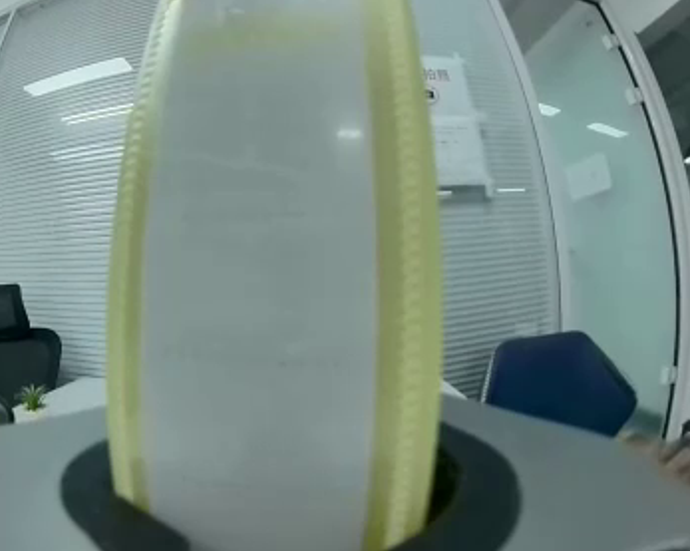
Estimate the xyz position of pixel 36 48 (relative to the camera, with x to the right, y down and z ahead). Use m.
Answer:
(-1.225, -0.902, 0.606)

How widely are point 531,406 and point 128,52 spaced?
5.259ft

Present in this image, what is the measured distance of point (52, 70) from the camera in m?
0.632

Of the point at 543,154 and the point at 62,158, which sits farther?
the point at 543,154

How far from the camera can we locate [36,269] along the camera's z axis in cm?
65.7

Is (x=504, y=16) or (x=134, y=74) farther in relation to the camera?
(x=504, y=16)

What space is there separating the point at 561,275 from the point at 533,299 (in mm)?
127

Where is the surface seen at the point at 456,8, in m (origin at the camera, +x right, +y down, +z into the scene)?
(0.473, -0.980, 0.874)

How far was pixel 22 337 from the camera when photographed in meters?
0.566

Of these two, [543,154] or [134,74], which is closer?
[134,74]

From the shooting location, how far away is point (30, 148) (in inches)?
24.98

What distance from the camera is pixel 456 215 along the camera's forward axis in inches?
34.31

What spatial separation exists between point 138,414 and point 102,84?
119.1cm

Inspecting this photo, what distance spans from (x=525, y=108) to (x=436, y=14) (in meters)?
0.467

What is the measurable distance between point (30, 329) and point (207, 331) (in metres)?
1.024

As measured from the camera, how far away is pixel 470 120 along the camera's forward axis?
2.817 ft

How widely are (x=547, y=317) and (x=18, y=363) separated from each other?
1.587 metres

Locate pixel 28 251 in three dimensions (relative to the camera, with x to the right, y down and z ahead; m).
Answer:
(-1.012, -0.042, 0.649)

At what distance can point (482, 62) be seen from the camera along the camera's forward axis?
2.896 feet

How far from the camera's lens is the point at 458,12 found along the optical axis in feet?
2.868

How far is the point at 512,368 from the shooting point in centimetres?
71.8
